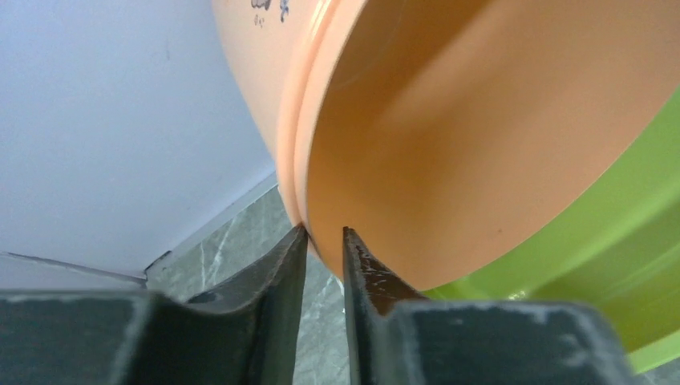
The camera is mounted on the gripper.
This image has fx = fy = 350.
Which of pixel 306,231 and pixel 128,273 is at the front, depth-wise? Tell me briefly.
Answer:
Looks like pixel 306,231.
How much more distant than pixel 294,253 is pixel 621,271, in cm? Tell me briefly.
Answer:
11 cm farther.
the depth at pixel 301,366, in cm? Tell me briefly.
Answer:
About 9 cm from the camera.
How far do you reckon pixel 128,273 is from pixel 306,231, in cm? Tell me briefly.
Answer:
It comes to 54 cm.
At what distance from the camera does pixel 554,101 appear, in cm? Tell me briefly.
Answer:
Looks like 23 cm.
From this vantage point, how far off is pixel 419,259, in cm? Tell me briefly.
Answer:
I'd estimate 21 cm.
